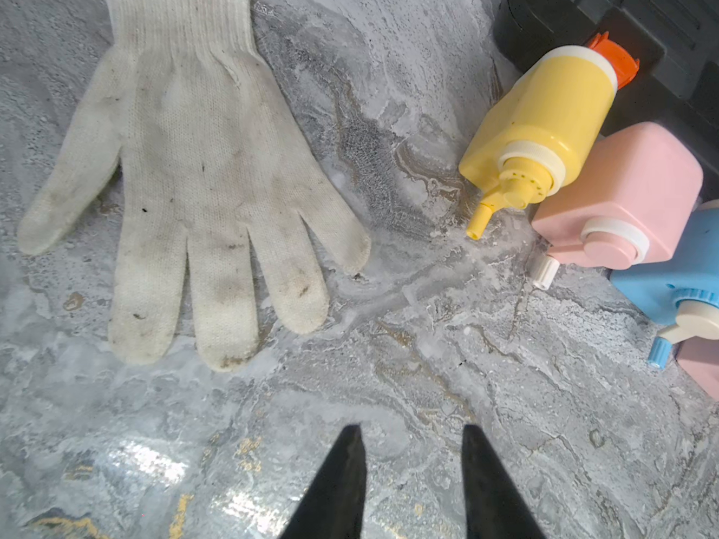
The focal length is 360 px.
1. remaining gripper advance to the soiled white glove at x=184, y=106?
143 mm.
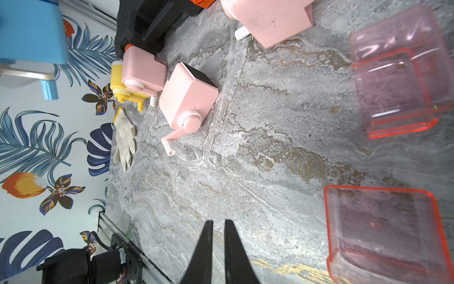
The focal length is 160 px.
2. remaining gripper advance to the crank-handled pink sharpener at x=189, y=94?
157 mm.
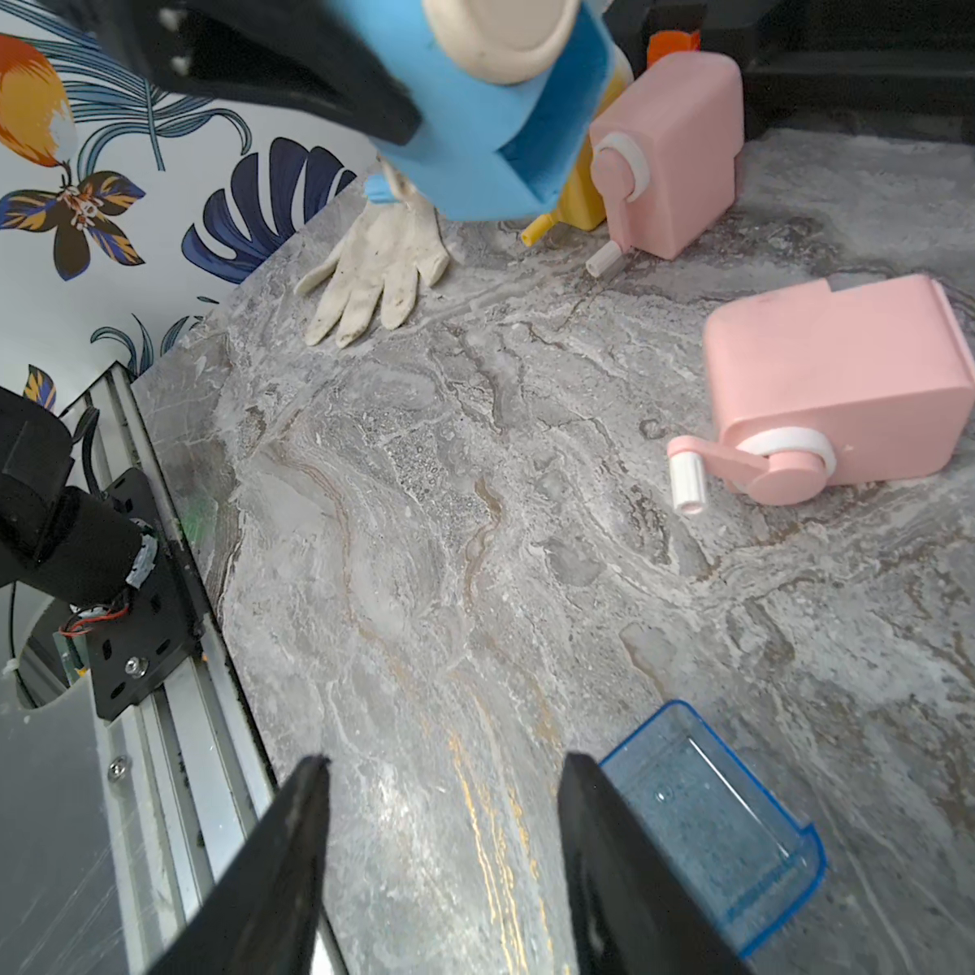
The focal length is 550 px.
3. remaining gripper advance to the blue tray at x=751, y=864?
45 mm.
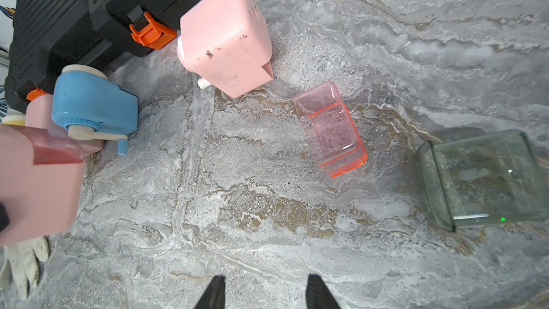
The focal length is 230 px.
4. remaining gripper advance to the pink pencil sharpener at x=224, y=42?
136 mm.
